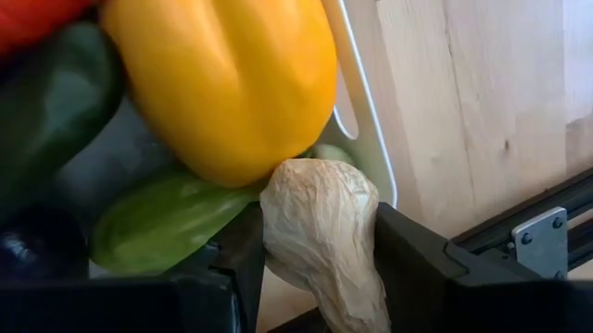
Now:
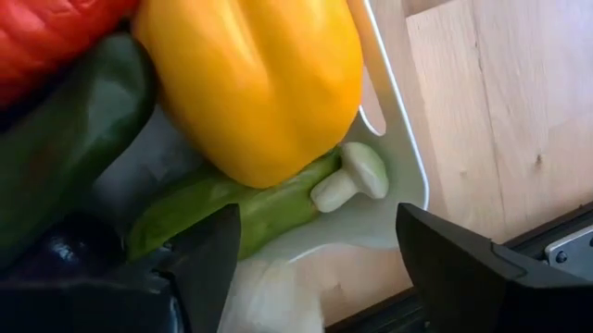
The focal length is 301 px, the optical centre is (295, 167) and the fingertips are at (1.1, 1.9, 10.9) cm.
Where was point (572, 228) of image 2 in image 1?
[538, 210]
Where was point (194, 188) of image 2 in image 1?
[163, 185]
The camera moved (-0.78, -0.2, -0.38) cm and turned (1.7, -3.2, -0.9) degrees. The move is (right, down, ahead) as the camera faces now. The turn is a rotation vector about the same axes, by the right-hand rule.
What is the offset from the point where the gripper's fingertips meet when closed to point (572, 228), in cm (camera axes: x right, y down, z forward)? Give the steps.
Same point in image 1: (538, 210)
Lens distortion: small
Without the rotation = (538, 210) rotated by (-1.7, 3.2, 0.9) degrees = (568, 226)
Shift in x = 568 - 572 = -4 px, too small to triangulate
Estimated depth ≈ 23.1 cm
Right of the camera ≈ 21.5 cm
Down from the camera ≈ 4.8 cm
From the fingertips = (right, down, depth) - fingertips = (21.5, 4.8, 23.1) - (1.1, 1.9, 10.9) = (20.4, 2.9, 12.2) cm
Between the fingers? no
